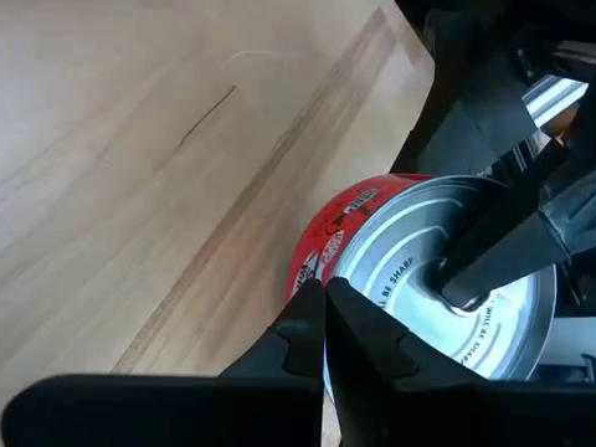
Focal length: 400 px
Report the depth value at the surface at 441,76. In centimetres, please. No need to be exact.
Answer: About 16cm.
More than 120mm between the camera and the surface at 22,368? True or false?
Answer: false
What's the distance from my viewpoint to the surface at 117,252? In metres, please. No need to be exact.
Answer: It's 0.10m away.
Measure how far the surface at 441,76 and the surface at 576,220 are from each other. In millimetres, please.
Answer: Roughly 79mm in a straight line.
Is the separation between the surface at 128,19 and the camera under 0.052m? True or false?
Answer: false
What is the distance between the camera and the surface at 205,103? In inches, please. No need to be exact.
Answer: It's roughly 5in from the lens.
